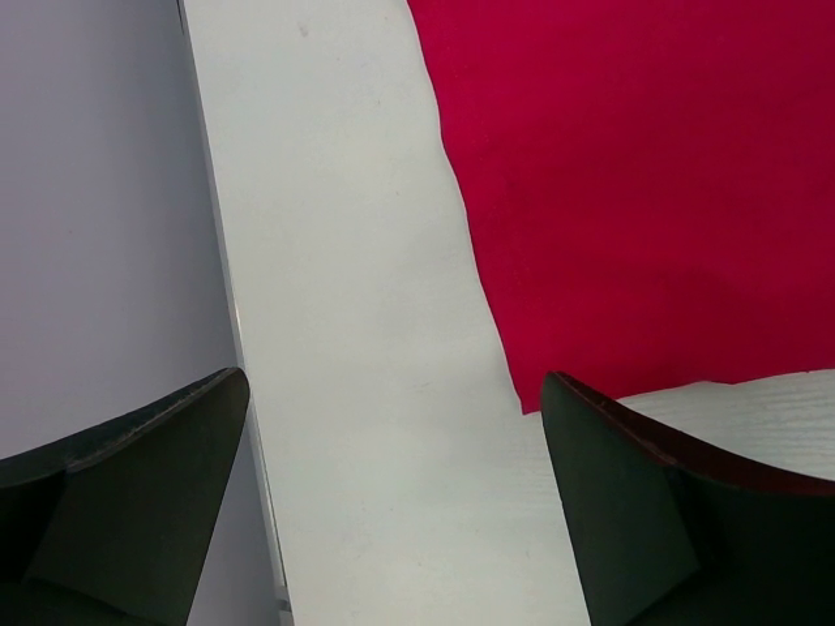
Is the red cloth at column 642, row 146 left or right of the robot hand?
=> right
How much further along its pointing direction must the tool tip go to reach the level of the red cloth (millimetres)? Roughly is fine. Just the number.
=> 105
